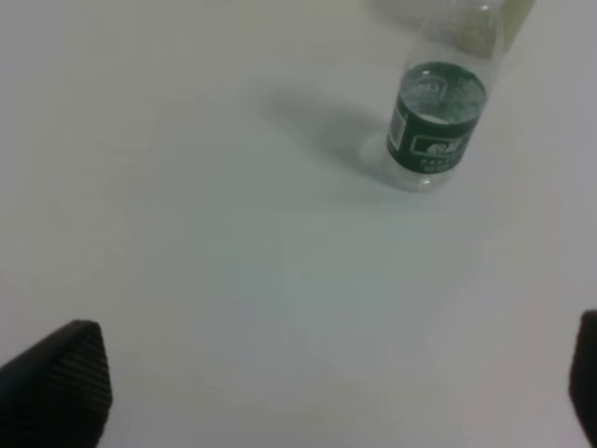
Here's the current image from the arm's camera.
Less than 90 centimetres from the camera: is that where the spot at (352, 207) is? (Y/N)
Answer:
Y
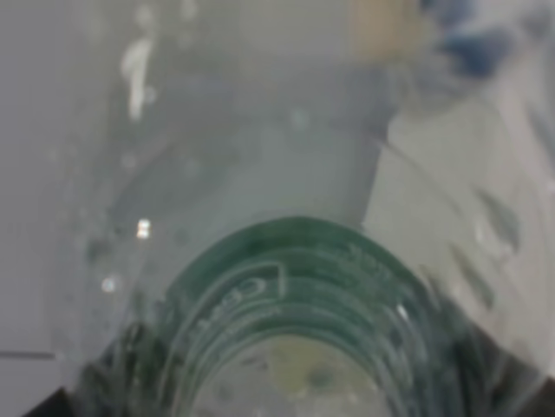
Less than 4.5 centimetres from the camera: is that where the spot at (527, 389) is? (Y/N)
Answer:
N
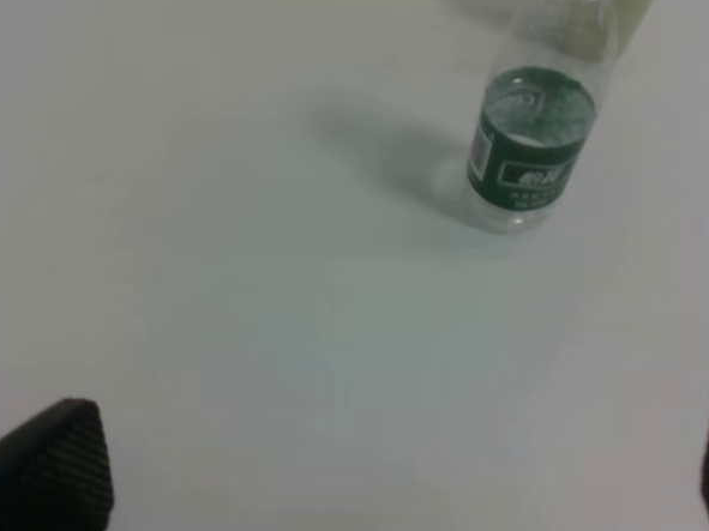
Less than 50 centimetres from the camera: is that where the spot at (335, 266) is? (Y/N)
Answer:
Y
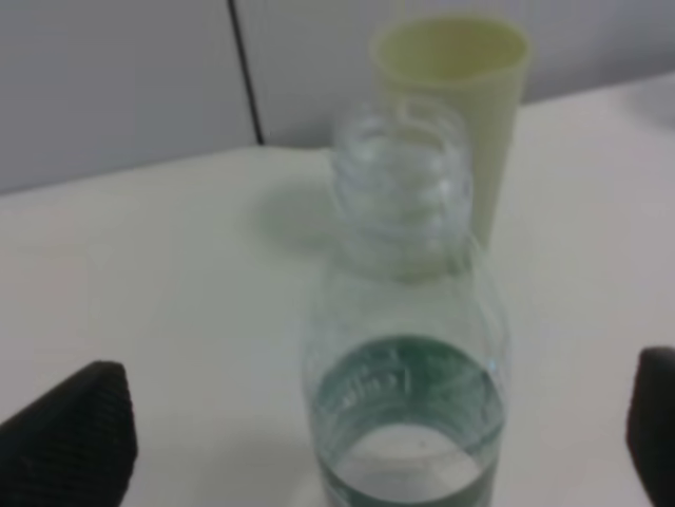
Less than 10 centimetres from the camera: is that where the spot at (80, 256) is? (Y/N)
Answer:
N
